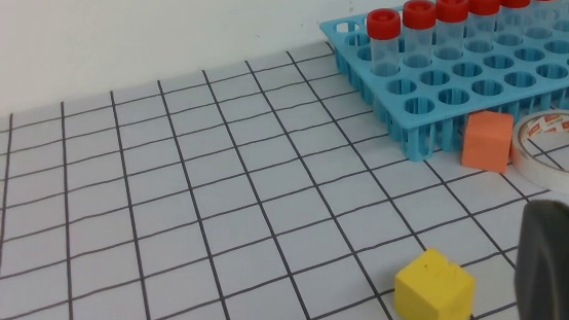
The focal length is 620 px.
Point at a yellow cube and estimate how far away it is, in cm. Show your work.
Pixel: (437, 287)
Endpoints: (394, 287), (475, 287)
Span in pixels = 475 - 394 = 81 px
Real span ~ 4.7 cm
Depth = focal length * real span / span in pixels = 620 * 4.7 / 81 = 36.0 cm
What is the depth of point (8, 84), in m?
0.578
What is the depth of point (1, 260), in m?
0.434
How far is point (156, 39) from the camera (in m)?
0.616
